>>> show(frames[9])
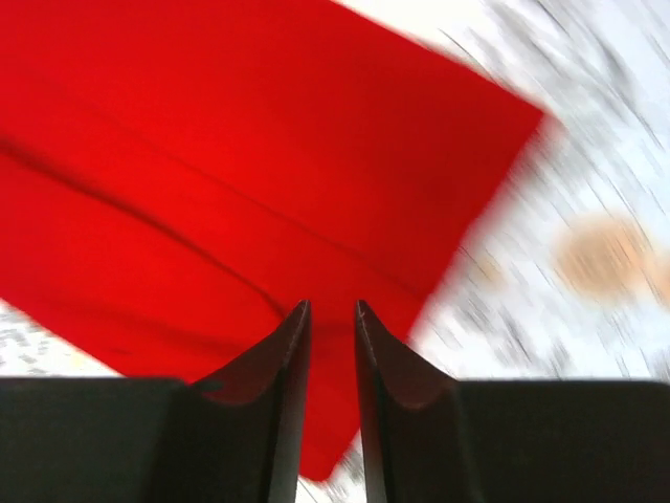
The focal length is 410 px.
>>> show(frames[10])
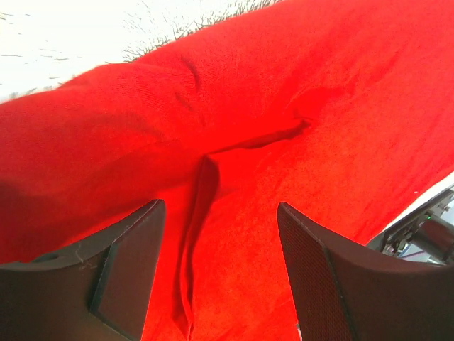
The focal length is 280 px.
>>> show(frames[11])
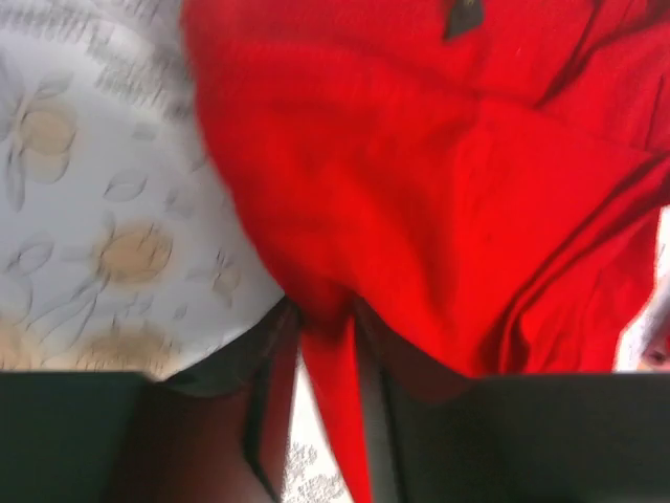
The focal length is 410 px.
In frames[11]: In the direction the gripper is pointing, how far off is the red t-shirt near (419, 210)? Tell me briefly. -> Around 0.029 meters forward.
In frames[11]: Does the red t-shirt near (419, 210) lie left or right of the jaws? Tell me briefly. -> I'd say right.
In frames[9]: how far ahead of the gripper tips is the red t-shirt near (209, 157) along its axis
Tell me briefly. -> About 0.091 meters along the axis.
